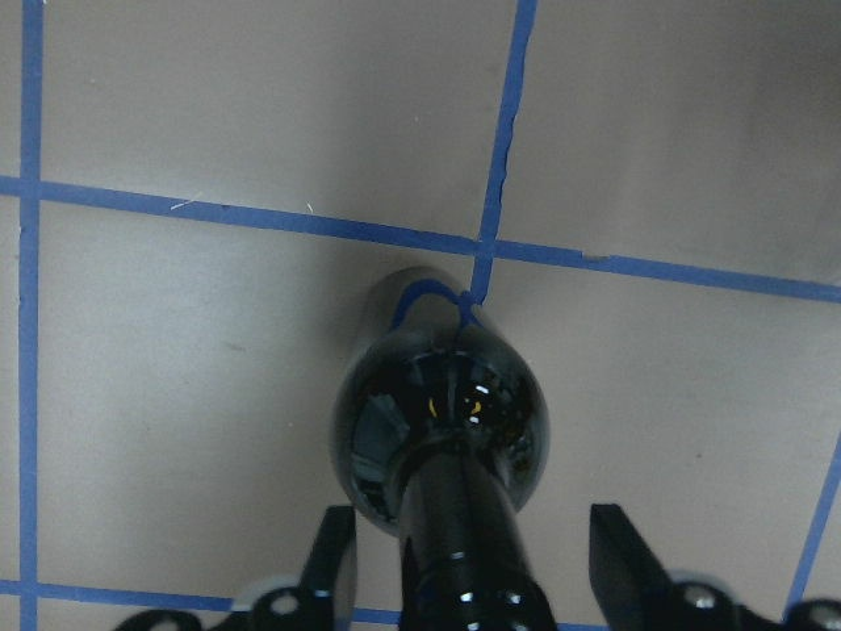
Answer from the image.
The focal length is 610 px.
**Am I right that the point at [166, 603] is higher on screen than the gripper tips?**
no

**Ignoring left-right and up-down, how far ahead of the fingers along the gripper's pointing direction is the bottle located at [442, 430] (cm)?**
0.8 centimeters

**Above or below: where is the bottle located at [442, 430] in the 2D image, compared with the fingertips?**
above

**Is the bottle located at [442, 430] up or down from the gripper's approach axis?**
up

